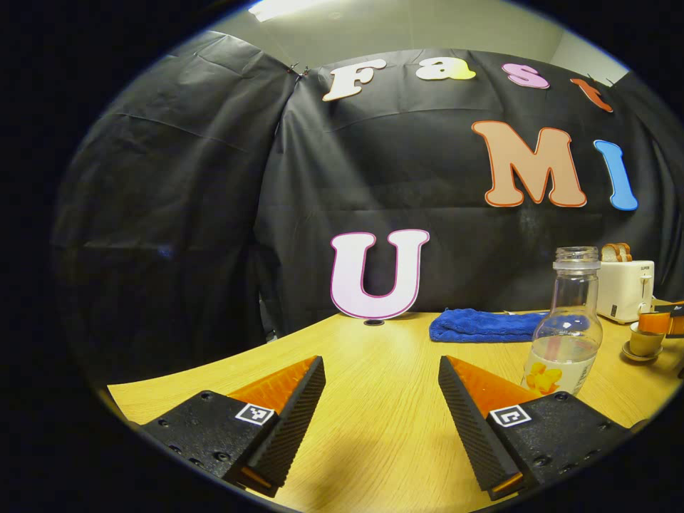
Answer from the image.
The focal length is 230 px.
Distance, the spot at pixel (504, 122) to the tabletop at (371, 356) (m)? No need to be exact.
0.82 meters
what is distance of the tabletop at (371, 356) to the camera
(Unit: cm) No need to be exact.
37 centimeters
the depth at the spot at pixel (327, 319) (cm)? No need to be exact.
66 centimeters
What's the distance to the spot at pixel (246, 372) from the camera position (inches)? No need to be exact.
12 inches
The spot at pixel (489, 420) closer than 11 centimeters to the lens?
yes
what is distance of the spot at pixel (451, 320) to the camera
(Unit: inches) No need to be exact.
17 inches
